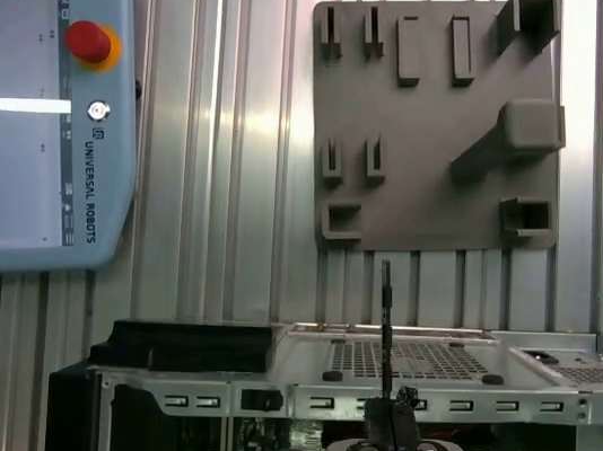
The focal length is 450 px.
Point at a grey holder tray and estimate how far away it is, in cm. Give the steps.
Position in the image: (440, 115)
Endpoints: (437, 2), (440, 249)
Size in the image = √((440 − 437)² + (249 − 2)²) = 247 px
True size ≈ 21.5 cm
Distance = focal length × true size / size in the image = 450 × 21.5 / 247 = 39.2 cm
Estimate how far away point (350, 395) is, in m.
0.210
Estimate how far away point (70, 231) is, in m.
0.348
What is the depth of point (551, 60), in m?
0.390
